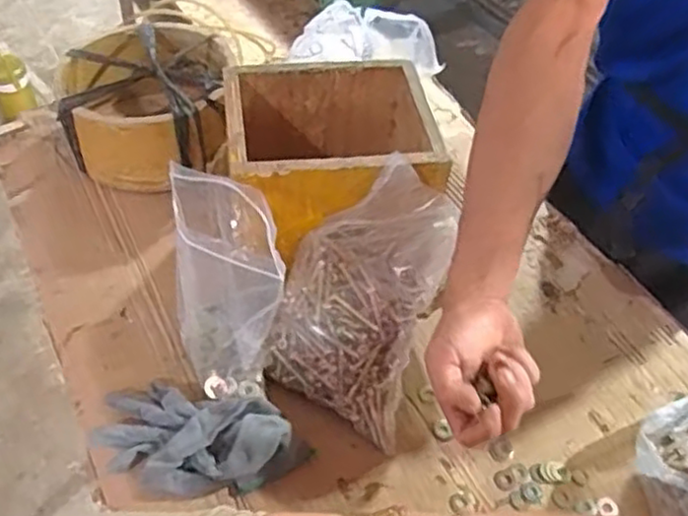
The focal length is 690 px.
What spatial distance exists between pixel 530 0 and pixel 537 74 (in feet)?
0.217

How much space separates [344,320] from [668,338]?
0.372 m

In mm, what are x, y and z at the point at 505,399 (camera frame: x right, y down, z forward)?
(128, 112, 552)

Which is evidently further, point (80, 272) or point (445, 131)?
point (445, 131)

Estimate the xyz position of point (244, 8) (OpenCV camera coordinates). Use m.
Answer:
(-0.372, -0.935, 2.603)

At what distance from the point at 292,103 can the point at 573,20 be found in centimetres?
31.0

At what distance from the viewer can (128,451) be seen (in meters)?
0.604

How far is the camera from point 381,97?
794 millimetres

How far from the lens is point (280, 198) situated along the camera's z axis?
2.184 feet

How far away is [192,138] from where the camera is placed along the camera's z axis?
0.804 metres

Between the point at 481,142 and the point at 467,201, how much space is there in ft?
0.187

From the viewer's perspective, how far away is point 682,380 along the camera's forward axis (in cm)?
72.5

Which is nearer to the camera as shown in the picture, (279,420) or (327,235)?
(279,420)

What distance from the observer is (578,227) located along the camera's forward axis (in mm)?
875

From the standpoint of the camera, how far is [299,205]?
2.220 feet

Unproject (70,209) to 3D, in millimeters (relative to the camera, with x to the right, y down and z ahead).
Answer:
(-338, -60, 845)

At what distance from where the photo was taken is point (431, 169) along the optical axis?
66.6cm

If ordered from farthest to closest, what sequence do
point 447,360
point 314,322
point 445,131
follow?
1. point 445,131
2. point 314,322
3. point 447,360

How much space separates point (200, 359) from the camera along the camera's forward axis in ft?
2.217

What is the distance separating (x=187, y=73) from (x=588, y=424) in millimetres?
608

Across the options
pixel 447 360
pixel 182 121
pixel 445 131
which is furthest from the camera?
pixel 445 131

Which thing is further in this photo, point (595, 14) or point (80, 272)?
point (80, 272)

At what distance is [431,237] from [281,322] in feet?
0.550
